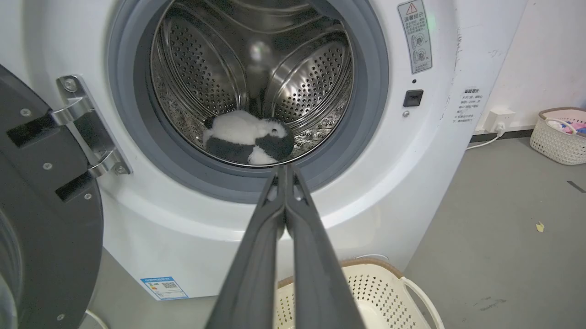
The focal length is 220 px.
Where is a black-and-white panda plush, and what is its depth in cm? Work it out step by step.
Position in the image: (249, 140)
Opposite edges: (205, 129), (293, 147)
Size in the image = √((293 − 205)² + (147 − 129)²) = 90 px
Actual size ≈ 19.8 cm
Distance from the camera = focal length × actual size / size in the image = 220 × 19.8 / 90 = 48.4 cm
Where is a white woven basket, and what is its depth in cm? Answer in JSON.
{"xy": [377, 282], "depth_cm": 46.7}
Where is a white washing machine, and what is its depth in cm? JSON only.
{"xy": [108, 56], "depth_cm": 23.4}
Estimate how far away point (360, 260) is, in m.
0.45
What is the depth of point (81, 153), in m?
0.26
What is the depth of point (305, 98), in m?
0.68
